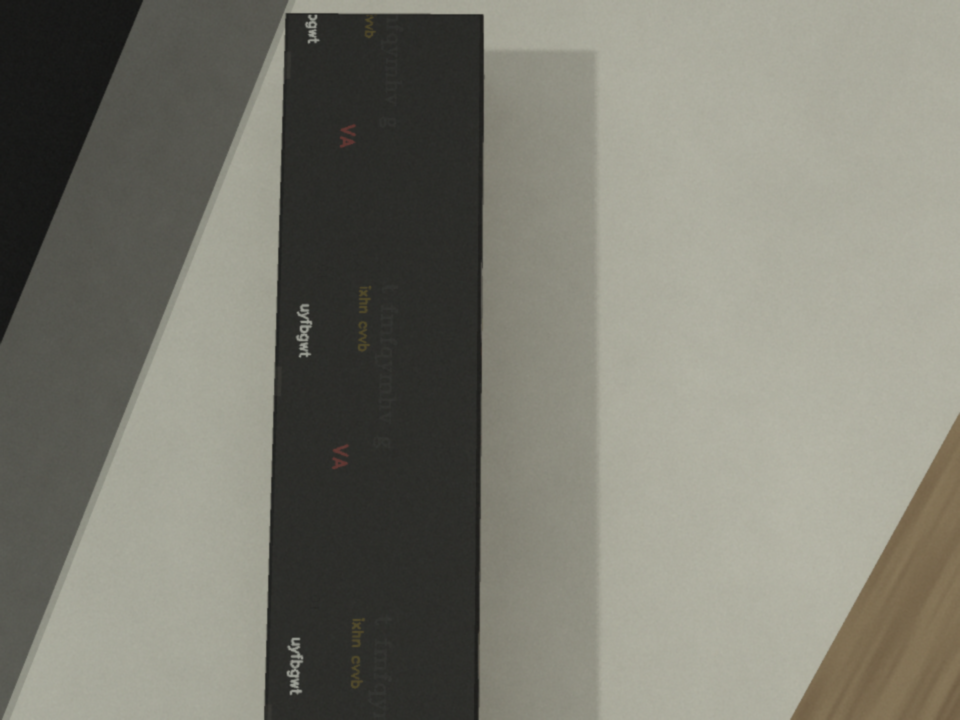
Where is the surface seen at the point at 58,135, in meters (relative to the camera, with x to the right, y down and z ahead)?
(-0.217, -0.116, 1.282)

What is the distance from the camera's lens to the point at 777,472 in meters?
0.54

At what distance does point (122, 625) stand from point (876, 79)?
0.21 m

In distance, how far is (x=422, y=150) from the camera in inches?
20.54

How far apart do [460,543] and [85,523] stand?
91 millimetres

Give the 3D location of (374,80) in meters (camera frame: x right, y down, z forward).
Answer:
(-0.022, -0.059, 0.526)

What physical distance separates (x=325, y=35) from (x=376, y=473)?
0.315 feet

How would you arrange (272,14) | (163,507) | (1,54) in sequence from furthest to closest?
(272,14), (1,54), (163,507)

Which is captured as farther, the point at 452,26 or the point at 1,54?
the point at 1,54

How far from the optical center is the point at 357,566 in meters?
0.50

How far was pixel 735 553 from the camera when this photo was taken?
1.763 feet

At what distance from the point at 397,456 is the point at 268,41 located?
0.87m

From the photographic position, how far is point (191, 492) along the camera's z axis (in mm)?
542

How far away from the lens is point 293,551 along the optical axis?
1.639ft

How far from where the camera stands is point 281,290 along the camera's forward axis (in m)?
0.51

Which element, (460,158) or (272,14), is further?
(272,14)

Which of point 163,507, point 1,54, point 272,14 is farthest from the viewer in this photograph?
point 272,14

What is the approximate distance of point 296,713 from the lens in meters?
0.49

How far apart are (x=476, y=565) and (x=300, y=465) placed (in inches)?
1.62

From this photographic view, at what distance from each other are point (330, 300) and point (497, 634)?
0.08m

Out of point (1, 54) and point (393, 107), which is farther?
point (1, 54)

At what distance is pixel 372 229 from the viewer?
1.697 ft

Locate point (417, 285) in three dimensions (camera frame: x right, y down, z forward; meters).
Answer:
(-0.013, -0.015, 0.514)
